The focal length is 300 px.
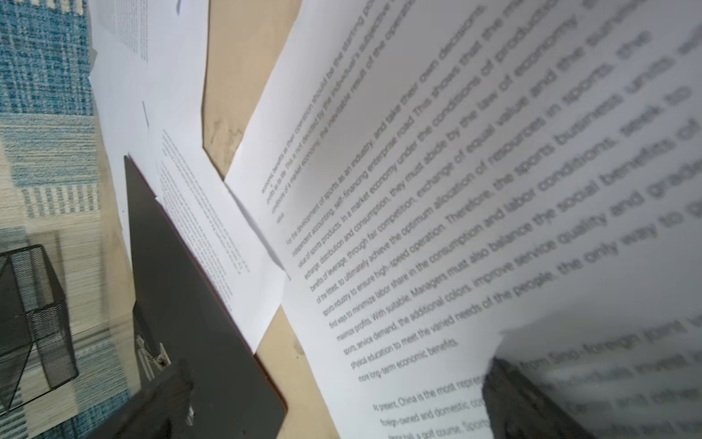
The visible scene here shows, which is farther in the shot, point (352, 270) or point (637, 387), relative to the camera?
point (352, 270)

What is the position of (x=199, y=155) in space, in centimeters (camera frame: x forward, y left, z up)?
(21.2, 10.9, 4.3)

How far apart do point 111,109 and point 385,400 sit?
0.417 m

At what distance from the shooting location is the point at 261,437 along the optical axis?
0.234 meters

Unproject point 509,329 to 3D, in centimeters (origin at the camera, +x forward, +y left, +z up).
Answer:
(9.5, -4.8, -3.1)

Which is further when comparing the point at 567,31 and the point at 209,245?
the point at 209,245

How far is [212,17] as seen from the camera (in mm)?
166

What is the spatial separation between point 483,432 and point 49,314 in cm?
67.4

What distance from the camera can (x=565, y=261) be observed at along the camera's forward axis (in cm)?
8.2

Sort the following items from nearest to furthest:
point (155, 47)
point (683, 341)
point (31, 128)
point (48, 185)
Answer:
point (683, 341)
point (155, 47)
point (31, 128)
point (48, 185)

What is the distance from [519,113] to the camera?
0.081 meters

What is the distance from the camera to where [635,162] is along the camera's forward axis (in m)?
0.069

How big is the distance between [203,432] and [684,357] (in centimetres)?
40.4

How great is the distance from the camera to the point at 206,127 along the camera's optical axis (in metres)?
0.196

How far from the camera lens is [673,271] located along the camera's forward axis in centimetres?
6.9

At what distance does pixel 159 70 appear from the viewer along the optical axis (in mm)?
229

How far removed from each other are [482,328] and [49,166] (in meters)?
0.656

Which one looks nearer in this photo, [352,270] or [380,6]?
[380,6]

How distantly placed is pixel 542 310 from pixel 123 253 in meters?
0.561

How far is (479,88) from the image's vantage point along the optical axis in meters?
0.086

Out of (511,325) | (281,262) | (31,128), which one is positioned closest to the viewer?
(511,325)

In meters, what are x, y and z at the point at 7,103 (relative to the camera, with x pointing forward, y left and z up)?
(0.388, 0.465, 0.147)

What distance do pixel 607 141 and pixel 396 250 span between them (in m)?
0.068
